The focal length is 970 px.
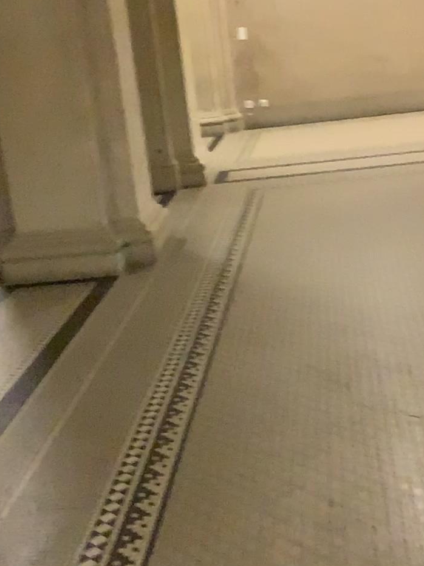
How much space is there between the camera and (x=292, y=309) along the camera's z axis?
458 centimetres

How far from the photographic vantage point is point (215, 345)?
4.24m

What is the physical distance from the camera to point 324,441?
126 inches

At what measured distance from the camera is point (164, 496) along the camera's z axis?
2.99 meters

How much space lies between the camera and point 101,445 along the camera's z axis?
11.1ft

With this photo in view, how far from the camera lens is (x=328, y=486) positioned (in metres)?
2.90

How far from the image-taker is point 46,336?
463 cm
